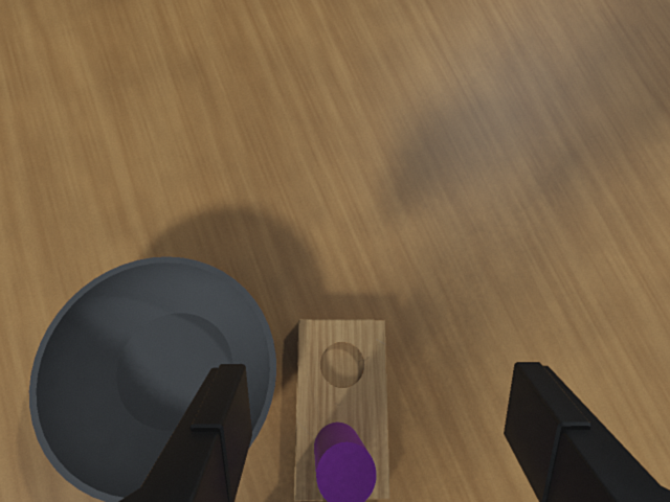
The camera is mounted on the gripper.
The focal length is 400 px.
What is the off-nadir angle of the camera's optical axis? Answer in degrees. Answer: 15 deg
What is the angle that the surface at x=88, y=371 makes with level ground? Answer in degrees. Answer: 37 deg
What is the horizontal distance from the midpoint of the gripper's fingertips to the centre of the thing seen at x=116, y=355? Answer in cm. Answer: 7.6 cm
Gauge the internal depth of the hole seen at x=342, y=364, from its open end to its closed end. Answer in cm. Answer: 0.4 cm
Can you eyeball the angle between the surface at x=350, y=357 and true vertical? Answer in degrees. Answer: 90 deg
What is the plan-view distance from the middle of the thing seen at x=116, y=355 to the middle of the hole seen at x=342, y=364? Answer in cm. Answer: 7.3 cm
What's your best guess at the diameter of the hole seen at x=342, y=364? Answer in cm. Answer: 1.9 cm
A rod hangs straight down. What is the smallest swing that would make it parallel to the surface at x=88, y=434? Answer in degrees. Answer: 44 deg
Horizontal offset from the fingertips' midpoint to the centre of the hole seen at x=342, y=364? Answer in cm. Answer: 0.8 cm
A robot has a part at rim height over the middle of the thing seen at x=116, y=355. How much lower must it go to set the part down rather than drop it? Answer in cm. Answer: 2.3 cm
